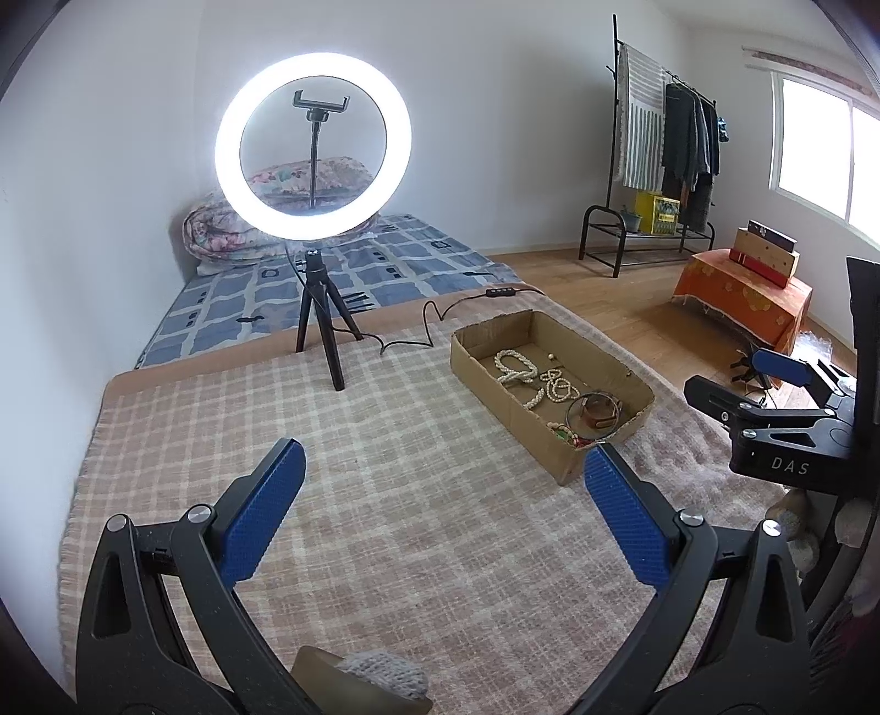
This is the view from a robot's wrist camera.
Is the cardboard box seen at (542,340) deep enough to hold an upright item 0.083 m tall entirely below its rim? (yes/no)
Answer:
no
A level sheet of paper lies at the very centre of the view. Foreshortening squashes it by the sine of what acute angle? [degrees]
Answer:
34
